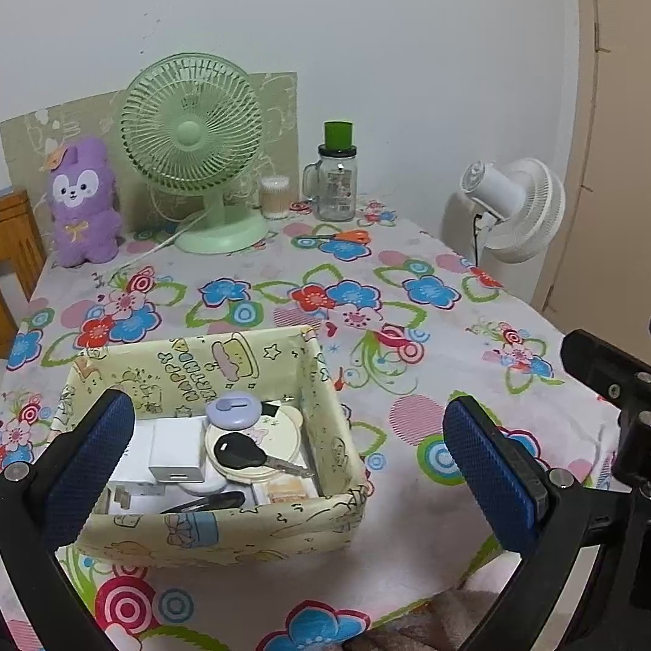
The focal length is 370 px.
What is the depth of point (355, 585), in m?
0.196
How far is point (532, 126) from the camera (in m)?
0.923
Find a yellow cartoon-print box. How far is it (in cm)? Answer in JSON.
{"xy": [222, 524], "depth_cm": 16.0}
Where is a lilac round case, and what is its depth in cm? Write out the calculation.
Location: (237, 406)
Edges: (205, 411), (262, 411)
Span in the image = 262 - 205 = 57 px
True span: about 4.5 cm
Depth = focal length * true span / span in the image = 370 * 4.5 / 57 = 29.2 cm
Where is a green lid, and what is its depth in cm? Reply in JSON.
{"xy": [339, 135], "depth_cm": 61.8}
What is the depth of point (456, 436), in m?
0.098
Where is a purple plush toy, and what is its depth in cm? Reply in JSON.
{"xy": [84, 201], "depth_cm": 55.3}
